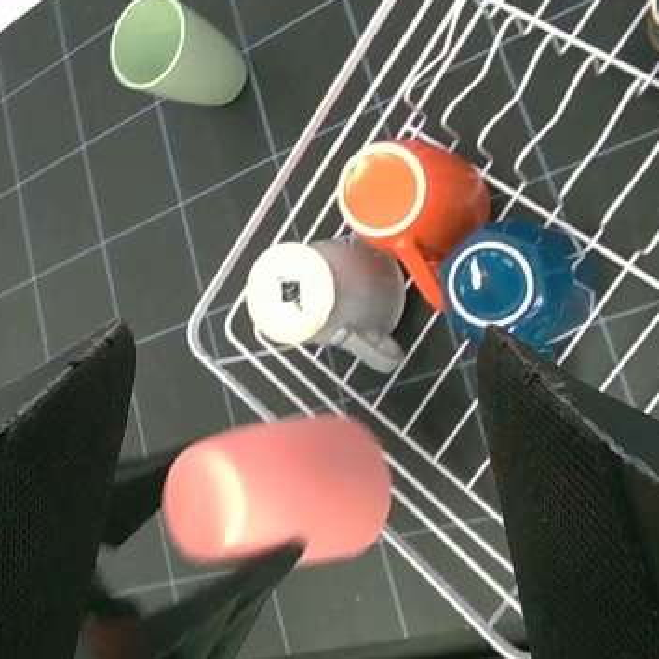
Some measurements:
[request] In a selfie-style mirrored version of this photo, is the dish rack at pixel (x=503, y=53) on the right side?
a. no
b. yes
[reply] a
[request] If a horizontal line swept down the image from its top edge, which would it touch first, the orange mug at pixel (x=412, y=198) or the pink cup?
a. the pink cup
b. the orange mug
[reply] b
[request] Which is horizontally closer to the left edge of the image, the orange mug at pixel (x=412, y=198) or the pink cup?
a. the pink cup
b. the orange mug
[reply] a
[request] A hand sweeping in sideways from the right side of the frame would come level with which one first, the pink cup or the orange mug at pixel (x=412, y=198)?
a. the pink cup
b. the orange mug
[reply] b
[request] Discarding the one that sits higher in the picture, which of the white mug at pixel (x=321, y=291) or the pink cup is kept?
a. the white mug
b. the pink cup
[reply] b
